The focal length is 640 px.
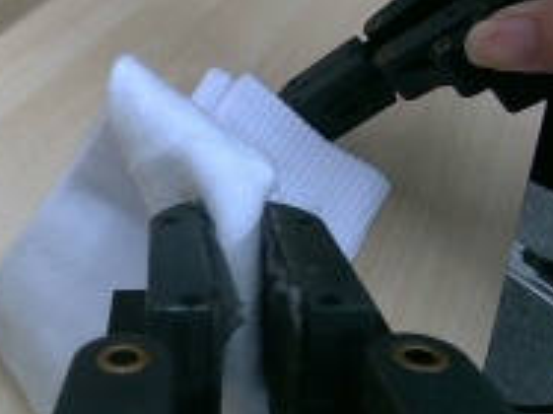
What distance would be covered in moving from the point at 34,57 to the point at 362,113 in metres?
0.121

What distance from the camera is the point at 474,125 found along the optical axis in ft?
1.100

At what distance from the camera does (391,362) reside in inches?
2.78

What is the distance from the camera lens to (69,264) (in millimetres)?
137

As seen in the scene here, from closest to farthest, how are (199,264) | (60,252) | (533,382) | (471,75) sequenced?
(199,264), (60,252), (471,75), (533,382)

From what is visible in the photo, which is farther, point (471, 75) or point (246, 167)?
point (471, 75)

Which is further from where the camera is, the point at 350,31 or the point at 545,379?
the point at 545,379

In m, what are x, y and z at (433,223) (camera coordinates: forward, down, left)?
(0.281, 0.007, -0.064)

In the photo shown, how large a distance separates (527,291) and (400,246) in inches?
40.95

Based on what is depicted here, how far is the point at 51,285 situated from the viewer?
13.8cm

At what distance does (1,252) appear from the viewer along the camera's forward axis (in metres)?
0.182

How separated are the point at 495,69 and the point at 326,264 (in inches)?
5.37

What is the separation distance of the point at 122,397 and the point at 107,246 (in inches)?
3.04

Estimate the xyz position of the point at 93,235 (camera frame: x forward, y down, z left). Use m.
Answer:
(0.136, 0.006, 0.040)

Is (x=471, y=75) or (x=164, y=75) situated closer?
(x=471, y=75)

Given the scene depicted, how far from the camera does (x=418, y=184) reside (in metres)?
0.290

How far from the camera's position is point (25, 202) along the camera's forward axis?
194 millimetres

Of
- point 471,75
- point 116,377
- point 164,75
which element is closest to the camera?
point 116,377

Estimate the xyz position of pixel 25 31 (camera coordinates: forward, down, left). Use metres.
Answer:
(0.232, -0.067, 0.095)

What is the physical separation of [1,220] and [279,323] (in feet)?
0.430

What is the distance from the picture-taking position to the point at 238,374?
95mm

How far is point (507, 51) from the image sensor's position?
187mm

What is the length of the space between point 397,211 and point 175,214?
0.185m
